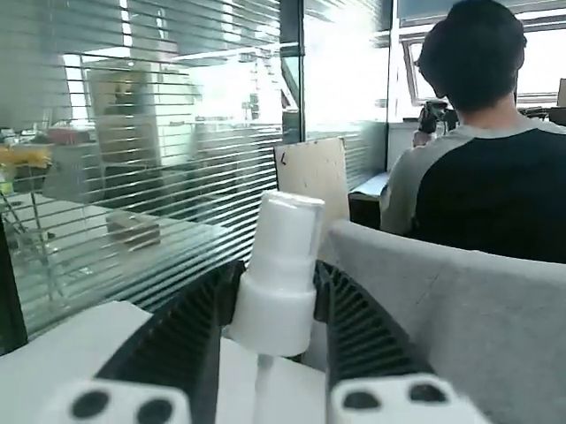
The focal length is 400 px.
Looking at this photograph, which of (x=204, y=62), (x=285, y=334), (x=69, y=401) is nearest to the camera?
(x=69, y=401)

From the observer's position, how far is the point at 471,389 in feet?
1.554

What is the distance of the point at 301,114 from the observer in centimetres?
132.0

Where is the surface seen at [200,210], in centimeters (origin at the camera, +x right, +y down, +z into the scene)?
(-23.2, -0.4, 102.2)

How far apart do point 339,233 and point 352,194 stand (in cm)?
107.4

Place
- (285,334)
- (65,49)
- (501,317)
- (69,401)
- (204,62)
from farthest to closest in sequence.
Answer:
(204,62), (65,49), (501,317), (285,334), (69,401)

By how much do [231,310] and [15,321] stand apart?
27.78 inches

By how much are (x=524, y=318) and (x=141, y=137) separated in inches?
29.91

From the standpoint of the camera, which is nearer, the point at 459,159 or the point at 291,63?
the point at 459,159

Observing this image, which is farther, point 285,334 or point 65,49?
point 65,49

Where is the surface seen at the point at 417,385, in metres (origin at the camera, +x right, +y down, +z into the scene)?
(0.025, 0.034, 0.077)

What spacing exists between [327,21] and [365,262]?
112.8 centimetres

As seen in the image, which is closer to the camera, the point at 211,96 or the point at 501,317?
the point at 501,317

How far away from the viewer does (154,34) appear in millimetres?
842

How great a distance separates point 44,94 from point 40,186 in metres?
0.159

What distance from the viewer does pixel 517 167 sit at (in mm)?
735

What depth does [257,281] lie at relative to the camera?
4.78 inches

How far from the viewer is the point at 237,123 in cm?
108.7

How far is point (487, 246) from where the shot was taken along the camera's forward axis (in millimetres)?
757

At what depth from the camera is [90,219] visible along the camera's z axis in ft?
2.577

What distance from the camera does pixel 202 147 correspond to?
39.24 inches

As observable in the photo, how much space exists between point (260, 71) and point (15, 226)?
2.415 feet

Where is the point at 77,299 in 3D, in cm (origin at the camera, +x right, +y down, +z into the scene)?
(-41.9, 17.1, 78.6)
